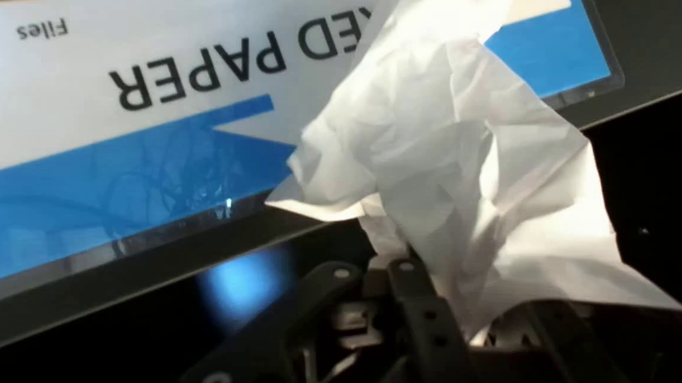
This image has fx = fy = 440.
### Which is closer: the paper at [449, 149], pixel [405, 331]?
pixel [405, 331]

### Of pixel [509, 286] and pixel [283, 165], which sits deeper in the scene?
pixel [283, 165]

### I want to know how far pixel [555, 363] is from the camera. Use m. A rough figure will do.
0.09

